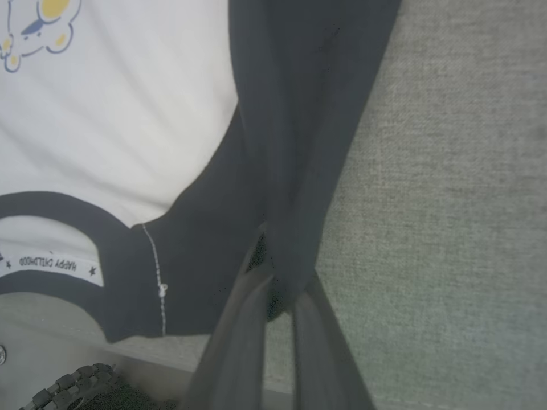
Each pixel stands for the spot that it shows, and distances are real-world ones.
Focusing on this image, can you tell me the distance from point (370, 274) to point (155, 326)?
0.100m

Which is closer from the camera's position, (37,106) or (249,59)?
(249,59)

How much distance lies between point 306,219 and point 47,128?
0.473ft

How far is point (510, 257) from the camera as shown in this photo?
3.70 inches

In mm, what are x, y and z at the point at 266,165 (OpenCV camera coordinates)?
(-2, -15, 109)

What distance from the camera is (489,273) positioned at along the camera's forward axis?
0.096 metres

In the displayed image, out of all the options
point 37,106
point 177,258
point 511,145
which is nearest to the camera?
point 511,145

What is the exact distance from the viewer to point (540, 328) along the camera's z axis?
0.093m

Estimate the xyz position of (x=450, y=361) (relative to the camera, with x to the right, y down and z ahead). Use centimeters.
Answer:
(6.5, 5.7, 10.3)

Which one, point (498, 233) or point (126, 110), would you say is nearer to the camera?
point (498, 233)

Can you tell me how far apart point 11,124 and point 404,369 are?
22.7 cm

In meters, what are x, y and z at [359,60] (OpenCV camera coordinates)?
(0.030, -0.050, 0.098)

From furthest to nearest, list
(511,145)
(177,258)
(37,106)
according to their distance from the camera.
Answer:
(37,106), (177,258), (511,145)

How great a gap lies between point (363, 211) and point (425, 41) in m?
0.064

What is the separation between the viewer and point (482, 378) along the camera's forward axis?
0.100 m

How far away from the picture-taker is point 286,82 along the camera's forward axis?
4.19 inches

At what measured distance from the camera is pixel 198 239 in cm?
12.2

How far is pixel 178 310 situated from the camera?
12.7 centimetres

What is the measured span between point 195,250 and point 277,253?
0.150 ft

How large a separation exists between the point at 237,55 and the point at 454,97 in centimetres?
8.1

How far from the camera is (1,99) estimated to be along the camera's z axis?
0.152m

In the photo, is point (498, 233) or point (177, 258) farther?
point (177, 258)

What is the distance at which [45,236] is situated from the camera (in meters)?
0.146
